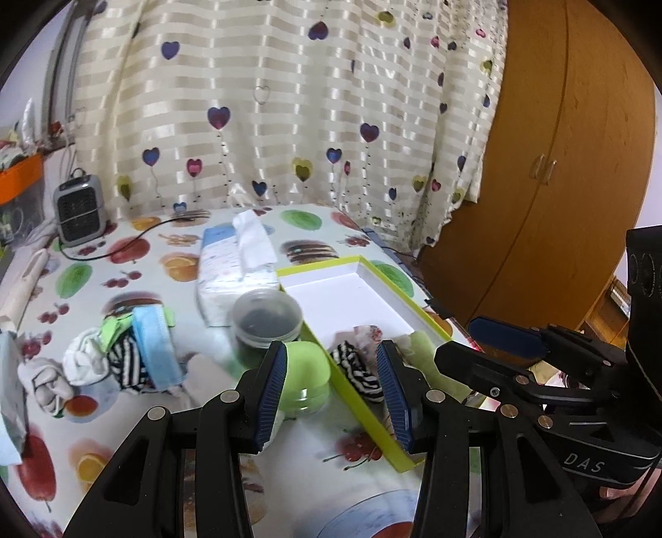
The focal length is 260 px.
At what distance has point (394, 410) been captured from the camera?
82 millimetres

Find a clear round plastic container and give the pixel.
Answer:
(267, 319)

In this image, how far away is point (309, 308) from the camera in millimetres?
333

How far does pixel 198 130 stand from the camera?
0.495 meters

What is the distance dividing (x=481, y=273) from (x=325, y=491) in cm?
100.6

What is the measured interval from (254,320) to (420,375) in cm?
17.1

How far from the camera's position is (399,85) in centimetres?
61.5

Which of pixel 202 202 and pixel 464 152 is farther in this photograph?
pixel 464 152

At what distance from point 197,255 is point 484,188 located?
39.70 inches

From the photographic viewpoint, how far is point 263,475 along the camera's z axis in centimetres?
16.1

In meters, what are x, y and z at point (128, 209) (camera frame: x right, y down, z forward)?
(-0.520, -0.186, 0.486)

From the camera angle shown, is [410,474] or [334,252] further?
[334,252]

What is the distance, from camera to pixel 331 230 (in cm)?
53.1

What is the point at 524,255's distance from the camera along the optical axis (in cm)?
73.4

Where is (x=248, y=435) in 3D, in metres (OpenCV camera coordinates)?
(-0.024, 0.046, 0.064)

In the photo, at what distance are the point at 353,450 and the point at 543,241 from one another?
911mm

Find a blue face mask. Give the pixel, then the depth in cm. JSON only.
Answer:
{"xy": [153, 344], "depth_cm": 19.3}

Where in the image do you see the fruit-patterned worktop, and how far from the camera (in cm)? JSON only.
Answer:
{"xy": [124, 290], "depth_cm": 28.0}

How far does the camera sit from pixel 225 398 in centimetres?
7.4

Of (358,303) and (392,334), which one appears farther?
(358,303)
